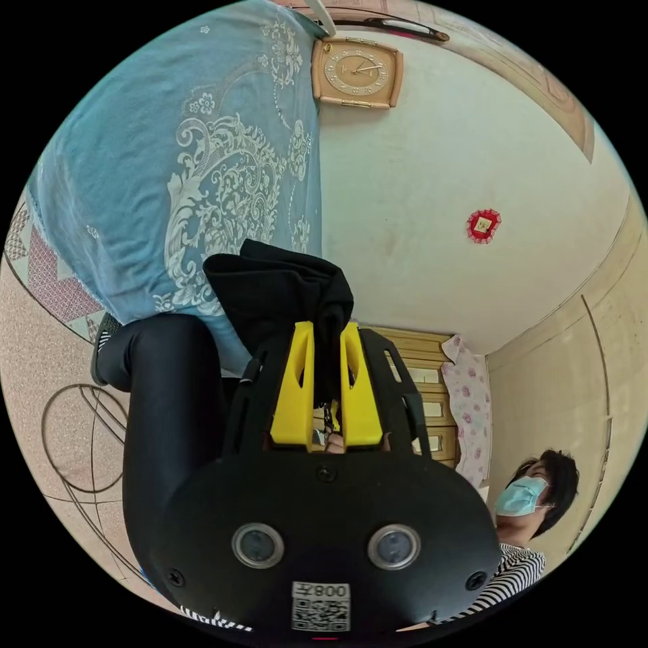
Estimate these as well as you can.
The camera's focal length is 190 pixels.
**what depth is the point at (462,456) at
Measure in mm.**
The depth of the point at (462,456) is 1298 millimeters.

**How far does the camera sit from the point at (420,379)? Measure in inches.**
The camera sees the point at (420,379) at a depth of 66.9 inches.

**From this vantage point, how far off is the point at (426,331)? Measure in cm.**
Along the camera's viewing axis, the point at (426,331) is 185.4 centimeters out.

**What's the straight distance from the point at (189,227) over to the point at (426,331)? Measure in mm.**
The point at (189,227) and the point at (426,331) sit about 2079 millimeters from each other.

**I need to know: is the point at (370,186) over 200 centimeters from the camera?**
no

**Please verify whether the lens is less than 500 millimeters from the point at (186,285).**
yes

